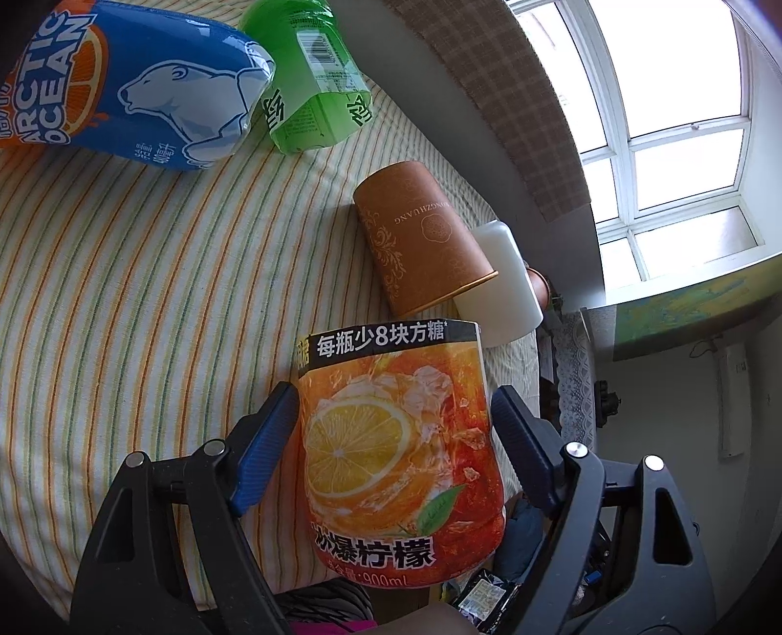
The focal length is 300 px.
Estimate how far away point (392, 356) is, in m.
0.092
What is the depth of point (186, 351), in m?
0.093
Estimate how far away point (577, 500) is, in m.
0.050
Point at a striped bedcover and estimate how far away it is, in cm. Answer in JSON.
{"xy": [159, 298], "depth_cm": 8.8}
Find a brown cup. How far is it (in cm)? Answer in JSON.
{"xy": [427, 254], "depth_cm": 15.3}
